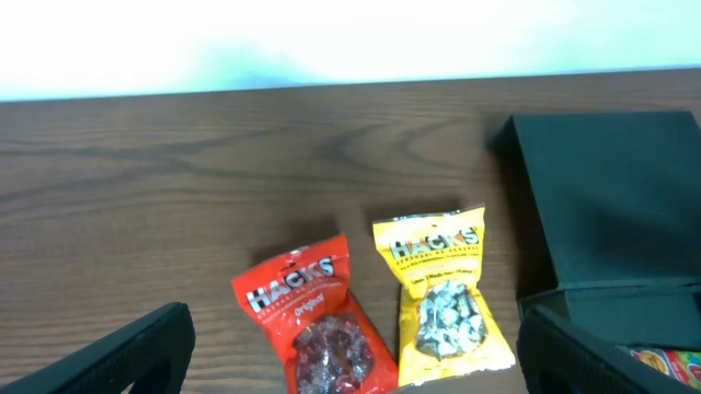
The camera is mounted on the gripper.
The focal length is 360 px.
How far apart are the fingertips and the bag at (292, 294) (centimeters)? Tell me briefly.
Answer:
Distance is 24.1 cm.
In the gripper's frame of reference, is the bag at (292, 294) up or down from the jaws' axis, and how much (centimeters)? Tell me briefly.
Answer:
Move the gripper 15.0 cm down.
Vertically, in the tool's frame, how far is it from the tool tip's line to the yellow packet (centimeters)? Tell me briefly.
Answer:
I'd say 20.1 cm down.
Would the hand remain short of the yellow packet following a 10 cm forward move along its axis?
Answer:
Yep
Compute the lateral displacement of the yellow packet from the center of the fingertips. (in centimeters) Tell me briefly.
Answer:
9.6 cm right or so.
